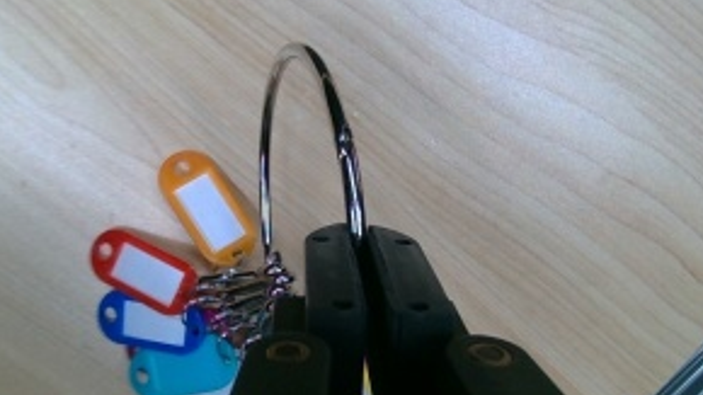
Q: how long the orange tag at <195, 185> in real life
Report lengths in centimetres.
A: I'd put the orange tag at <195, 185> at 4.6 centimetres.
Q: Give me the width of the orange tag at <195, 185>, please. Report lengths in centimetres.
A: My estimate is 2.3 centimetres.
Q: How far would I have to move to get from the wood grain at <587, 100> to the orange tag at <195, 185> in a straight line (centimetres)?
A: Straight line: 15.6 centimetres.
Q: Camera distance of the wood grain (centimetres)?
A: It's about 20.6 centimetres away.
